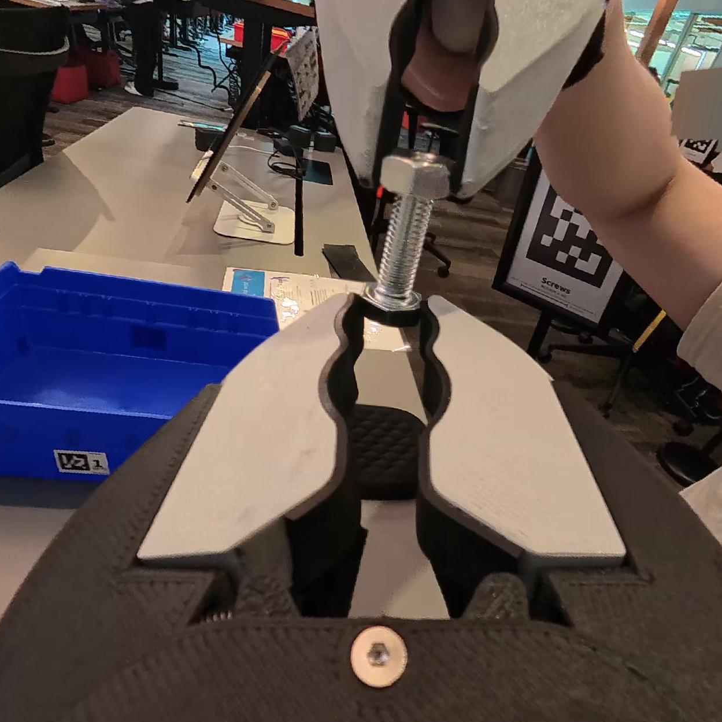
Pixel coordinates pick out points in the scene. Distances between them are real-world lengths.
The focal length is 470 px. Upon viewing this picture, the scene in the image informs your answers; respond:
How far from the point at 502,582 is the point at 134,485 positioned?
0.057m

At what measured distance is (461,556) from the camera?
0.072m

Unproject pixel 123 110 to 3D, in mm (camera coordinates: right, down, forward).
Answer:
(-2061, -2225, 4148)

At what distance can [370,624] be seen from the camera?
0.179ft

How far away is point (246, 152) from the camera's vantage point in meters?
1.517

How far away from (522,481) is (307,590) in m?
0.370

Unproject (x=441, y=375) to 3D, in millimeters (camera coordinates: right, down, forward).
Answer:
(17, 3, 96)

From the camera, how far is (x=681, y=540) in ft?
0.209

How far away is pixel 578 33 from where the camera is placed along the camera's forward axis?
9.9 centimetres

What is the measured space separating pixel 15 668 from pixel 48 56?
131.5 centimetres

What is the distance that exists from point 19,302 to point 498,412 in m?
0.610

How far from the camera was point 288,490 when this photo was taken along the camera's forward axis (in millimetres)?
75

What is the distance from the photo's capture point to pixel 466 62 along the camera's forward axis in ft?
0.547

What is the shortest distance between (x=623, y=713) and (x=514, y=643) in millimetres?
11

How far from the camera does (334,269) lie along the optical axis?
963 mm

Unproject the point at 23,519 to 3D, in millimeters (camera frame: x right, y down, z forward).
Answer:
(-271, 128, 412)

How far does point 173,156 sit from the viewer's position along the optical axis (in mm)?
1351

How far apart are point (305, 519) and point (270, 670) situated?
21 millimetres
